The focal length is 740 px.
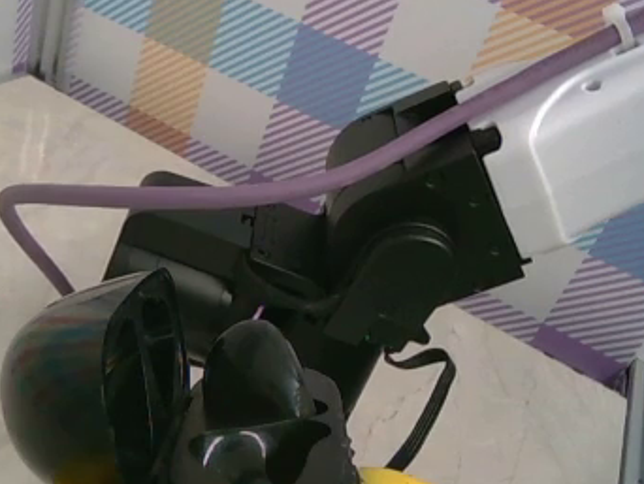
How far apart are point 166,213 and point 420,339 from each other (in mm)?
110

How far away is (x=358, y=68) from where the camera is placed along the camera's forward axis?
75.0 centimetres

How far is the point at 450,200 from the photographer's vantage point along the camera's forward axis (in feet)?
0.859

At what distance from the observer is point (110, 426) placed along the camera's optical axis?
6.9 cm

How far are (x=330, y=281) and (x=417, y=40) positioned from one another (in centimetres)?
48.8

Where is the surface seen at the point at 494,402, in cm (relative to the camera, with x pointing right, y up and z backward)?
(14.0, -13.1, -62.2)

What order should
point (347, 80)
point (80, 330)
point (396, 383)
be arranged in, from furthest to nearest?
point (347, 80) → point (396, 383) → point (80, 330)

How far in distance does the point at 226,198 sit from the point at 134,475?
213 millimetres

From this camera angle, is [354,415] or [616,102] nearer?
[616,102]

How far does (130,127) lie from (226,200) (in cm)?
65.0

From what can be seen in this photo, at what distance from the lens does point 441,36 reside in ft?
2.318

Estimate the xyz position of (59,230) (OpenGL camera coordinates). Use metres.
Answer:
(-0.224, 0.010, -0.612)

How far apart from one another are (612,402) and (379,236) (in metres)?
0.500

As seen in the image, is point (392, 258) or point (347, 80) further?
point (347, 80)

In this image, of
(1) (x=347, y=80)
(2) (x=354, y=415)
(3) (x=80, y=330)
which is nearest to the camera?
(3) (x=80, y=330)

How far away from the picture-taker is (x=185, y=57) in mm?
822

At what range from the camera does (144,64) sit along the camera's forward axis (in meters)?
0.847

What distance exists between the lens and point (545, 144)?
0.255 m

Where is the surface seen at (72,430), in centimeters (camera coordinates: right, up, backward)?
(-2.4, -1.8, -7.0)

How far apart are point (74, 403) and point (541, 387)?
63.8cm

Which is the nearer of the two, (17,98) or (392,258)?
(392,258)

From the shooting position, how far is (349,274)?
0.272 metres

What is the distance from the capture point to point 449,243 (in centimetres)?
26.4
